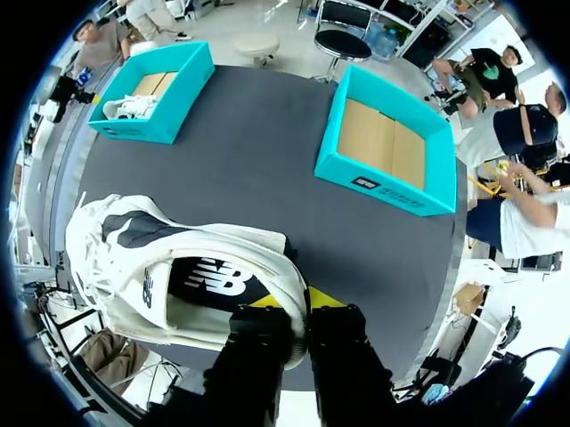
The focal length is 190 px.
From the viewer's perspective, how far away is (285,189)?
0.442 m

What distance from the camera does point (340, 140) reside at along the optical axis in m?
0.465

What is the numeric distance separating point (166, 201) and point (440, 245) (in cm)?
85.7

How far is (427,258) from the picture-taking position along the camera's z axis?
0.500 m

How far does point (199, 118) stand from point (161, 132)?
0.120m

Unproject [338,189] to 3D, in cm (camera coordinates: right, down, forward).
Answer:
(10.1, -7.3, 46.2)

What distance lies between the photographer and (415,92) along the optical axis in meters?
1.514

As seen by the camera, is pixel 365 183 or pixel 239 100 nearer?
pixel 365 183

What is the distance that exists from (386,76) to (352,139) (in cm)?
187.5

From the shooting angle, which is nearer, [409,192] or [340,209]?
[409,192]

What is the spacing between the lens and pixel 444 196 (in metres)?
0.409

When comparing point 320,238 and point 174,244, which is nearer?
point 174,244

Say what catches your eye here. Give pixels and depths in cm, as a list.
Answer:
- shoe (159, 267): 8.8 cm
- shoebox (391, 152): 49.1 cm

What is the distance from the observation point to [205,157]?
1.364 feet

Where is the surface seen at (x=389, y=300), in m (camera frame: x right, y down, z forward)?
(0.269, 0.242, 0.473)

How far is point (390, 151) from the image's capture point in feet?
1.608

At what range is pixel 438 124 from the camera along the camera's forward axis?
0.416 meters

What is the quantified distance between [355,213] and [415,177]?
25.4cm
